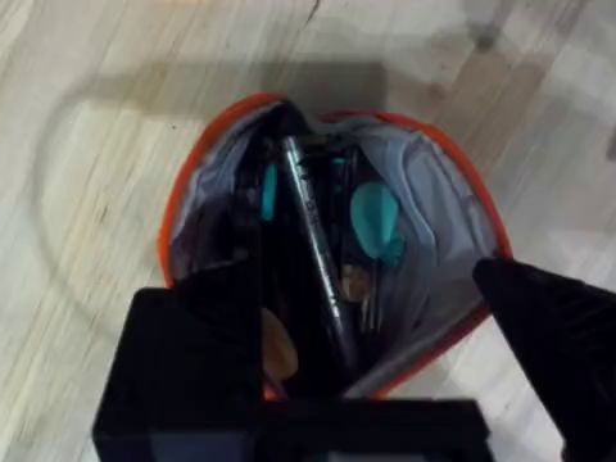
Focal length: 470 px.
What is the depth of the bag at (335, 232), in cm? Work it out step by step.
Actual size ≈ 12.2 cm
Endpoints: (267, 307), (432, 127)
Size in pixels = √((432 - 267)² + (307 - 127)²) = 244 px
Distance = focal length · actual size / size in pixels = 470 · 12.2 / 244 = 23.5 cm
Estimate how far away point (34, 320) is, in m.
0.29
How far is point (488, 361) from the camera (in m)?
0.30
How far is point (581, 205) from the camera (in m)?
0.28
